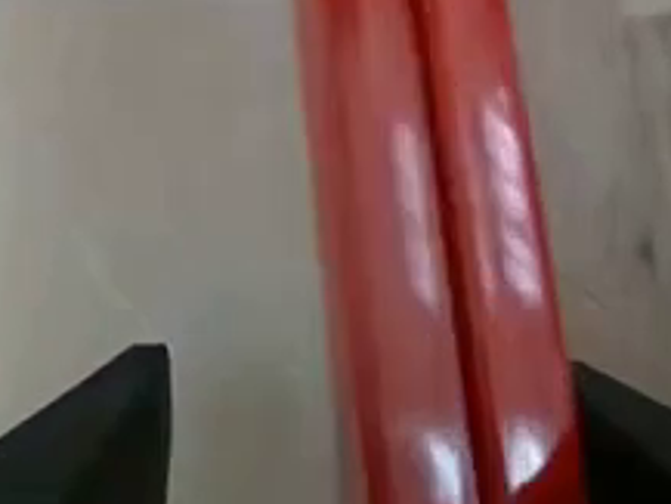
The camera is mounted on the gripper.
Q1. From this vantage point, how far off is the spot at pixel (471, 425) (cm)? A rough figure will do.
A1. roughly 9 cm

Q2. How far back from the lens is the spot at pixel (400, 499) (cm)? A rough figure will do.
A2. roughly 8 cm

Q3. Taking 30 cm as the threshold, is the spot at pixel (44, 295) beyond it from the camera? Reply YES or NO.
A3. NO

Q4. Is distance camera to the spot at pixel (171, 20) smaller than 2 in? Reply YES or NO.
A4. NO

